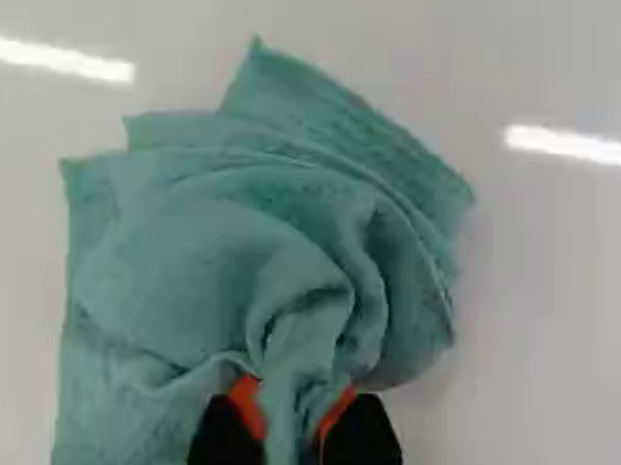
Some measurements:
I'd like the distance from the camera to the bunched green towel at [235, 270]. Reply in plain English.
Roughly 14.5 cm from the viewpoint.
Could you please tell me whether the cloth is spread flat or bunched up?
Bunched up
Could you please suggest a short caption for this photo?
Gripper pinching a teal cloth
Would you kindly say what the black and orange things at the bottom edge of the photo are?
The gripper's fingers
